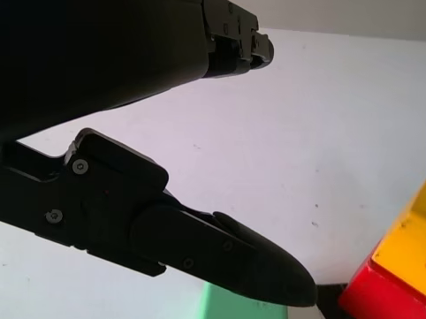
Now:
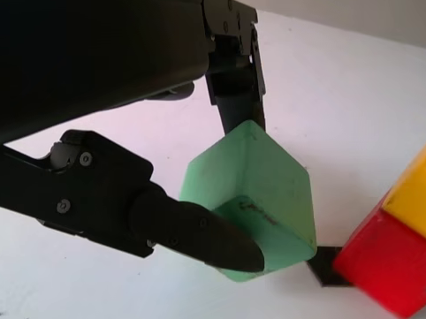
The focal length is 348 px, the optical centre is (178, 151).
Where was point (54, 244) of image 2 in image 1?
[108, 302]
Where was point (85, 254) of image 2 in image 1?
[132, 309]
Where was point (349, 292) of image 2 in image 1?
out of view
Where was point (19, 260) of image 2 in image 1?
[84, 318]
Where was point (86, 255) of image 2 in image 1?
[133, 310]
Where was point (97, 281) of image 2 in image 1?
out of view
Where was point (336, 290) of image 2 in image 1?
out of view
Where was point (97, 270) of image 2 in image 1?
out of view
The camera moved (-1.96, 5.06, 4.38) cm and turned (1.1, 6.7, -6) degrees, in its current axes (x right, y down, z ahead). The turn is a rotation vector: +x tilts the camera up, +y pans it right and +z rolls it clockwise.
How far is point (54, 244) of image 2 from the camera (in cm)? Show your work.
Match in image 1: (108, 302)
Lens distortion: small
Corrected for the turn = (108, 302) rotated by (-1.1, -6.7, 6) degrees = (47, 305)
Shift in y = 305 − 244 = 61 px
Pixels from centre = 305 − 151 = 154 px
Depth = (focal length × move down − pixels from centre × move ahead) ÷ shift = (348 × 5.06 − 154 × 4.38) ÷ 61 = (1760.88 − 674.52) ÷ 61 = 1086.36 ÷ 61 = 17.8 cm
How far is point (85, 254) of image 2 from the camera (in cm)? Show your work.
Match in image 1: (132, 309)
Lens distortion: small
Corrected for the turn = (132, 309) rotated by (-1.1, -6.7, 6) degrees = (72, 313)
Shift in y = 313 − 254 = 59 px
Pixels from centre = 313 − 151 = 162 px
Depth = (focal length × move down − pixels from centre × move ahead) ÷ shift = (348 × 5.06 − 162 × 4.38) ÷ 59 = (1760.88 − 709.56) ÷ 59 = 1051.32 ÷ 59 = 17.8 cm
